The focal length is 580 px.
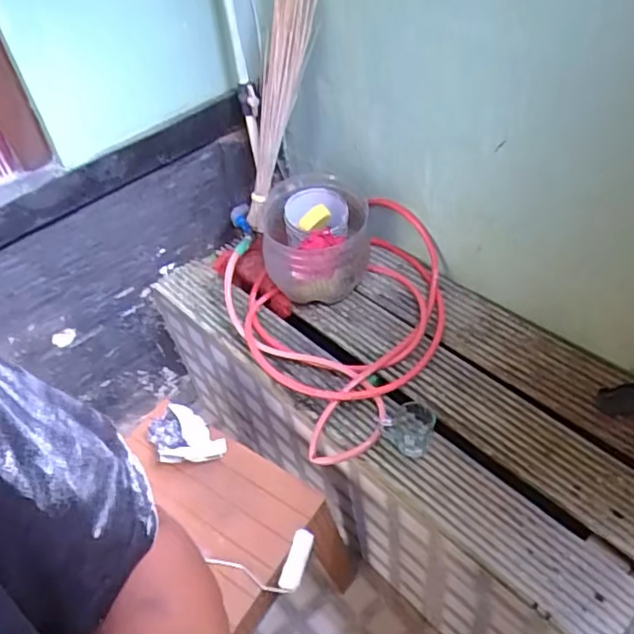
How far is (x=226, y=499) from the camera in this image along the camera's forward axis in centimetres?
112.4

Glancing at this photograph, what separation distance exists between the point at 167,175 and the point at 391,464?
29.11 inches

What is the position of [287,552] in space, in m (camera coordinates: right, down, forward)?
(-0.053, 0.422, 1.039)

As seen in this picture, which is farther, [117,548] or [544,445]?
[544,445]

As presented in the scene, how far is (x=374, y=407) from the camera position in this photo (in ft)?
3.650

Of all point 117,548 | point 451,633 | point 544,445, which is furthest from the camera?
point 451,633

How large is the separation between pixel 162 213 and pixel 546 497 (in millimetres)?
959

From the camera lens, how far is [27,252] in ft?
3.729

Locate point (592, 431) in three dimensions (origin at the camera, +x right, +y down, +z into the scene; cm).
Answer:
(49.9, 20.8, 105.1)

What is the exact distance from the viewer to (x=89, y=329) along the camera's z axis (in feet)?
4.445

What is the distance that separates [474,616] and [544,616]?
257 mm

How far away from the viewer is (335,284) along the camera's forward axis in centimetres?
120.2

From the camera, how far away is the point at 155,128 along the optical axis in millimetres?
1086

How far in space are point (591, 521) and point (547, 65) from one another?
725 mm

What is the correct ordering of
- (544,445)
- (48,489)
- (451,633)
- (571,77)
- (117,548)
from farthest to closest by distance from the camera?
1. (451,633)
2. (544,445)
3. (571,77)
4. (117,548)
5. (48,489)

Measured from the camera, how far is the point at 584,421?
1.060 metres

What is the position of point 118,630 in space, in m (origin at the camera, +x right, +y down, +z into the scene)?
(-0.093, 0.148, 0.274)

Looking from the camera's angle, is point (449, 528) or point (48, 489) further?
point (449, 528)

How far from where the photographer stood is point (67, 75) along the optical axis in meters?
0.976

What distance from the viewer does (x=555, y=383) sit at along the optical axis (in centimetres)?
109.6

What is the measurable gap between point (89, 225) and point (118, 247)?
92 mm

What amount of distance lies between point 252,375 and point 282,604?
22.75 inches

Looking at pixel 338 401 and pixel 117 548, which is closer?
pixel 117 548
